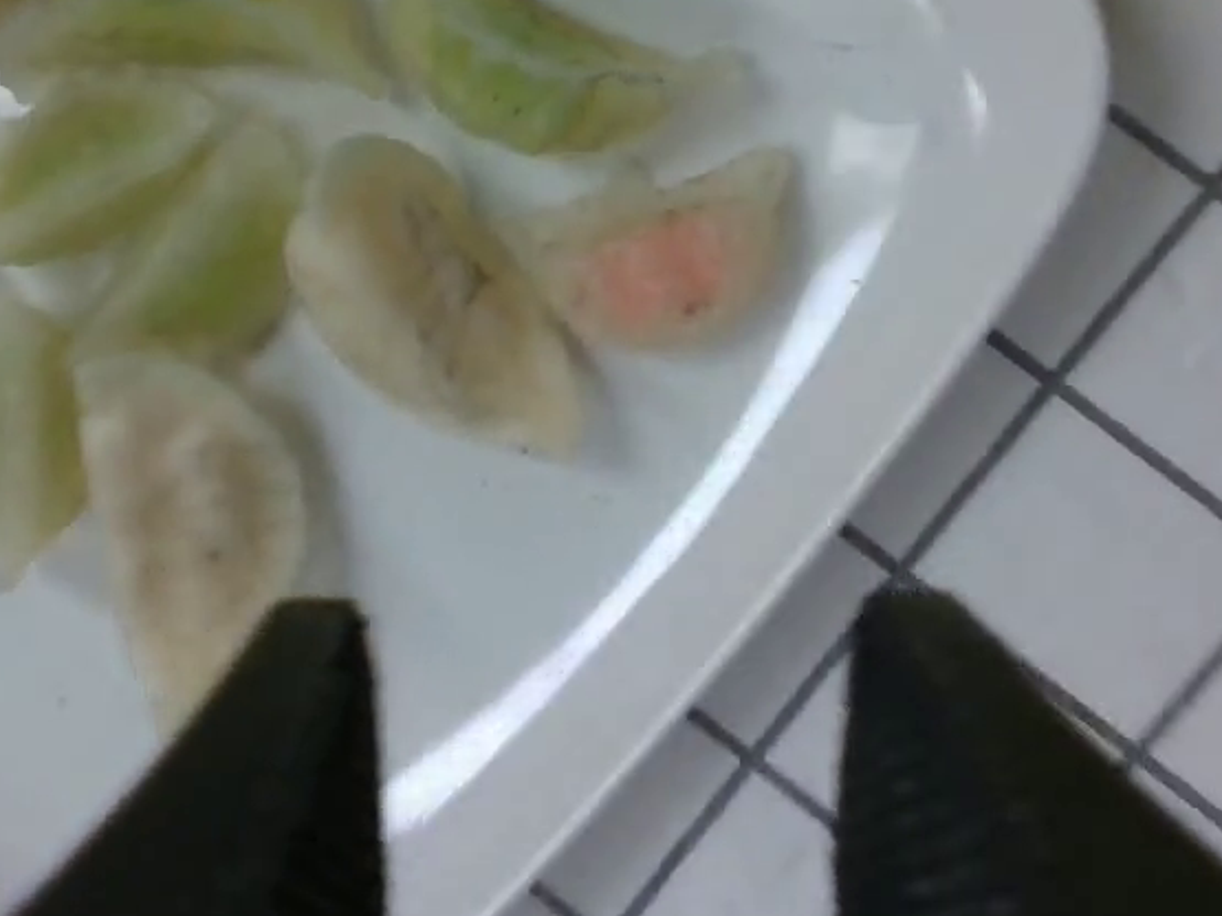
With x growing to the right, is centre_x minus the dumpling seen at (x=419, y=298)'s x less than zero? No
With the camera turning leftward, would whatever is at the centre of the current view leave the shot later or earlier than the dumpling? Earlier
